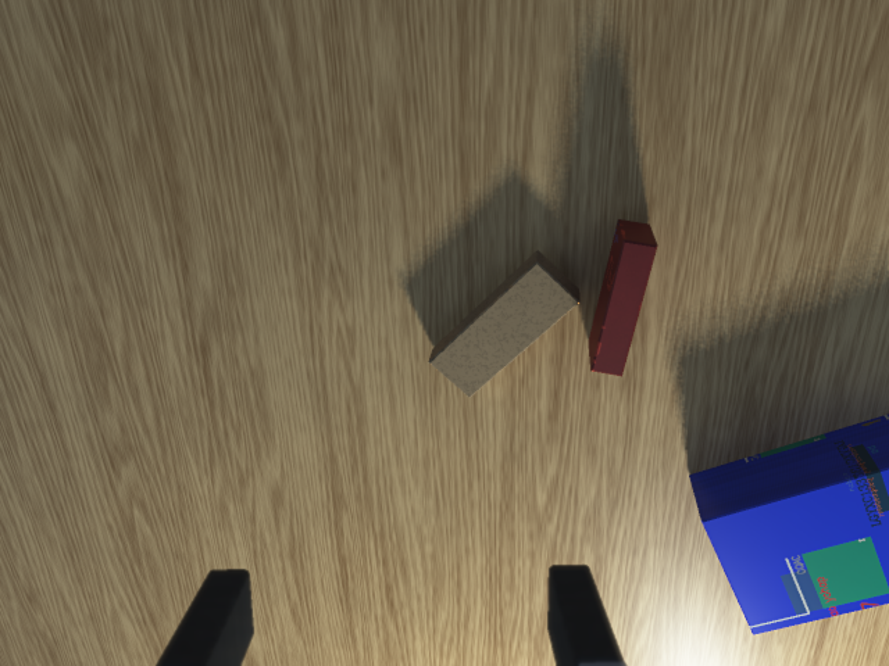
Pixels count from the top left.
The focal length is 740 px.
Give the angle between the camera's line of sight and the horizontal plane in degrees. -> 63
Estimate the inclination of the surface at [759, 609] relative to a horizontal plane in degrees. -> 0
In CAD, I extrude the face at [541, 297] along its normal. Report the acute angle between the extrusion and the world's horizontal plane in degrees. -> 90
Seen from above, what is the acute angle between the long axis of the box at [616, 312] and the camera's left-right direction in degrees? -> 83
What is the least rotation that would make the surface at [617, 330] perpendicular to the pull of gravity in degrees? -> 0
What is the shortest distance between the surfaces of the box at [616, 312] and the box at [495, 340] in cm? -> 1
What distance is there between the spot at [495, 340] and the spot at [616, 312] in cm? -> 6
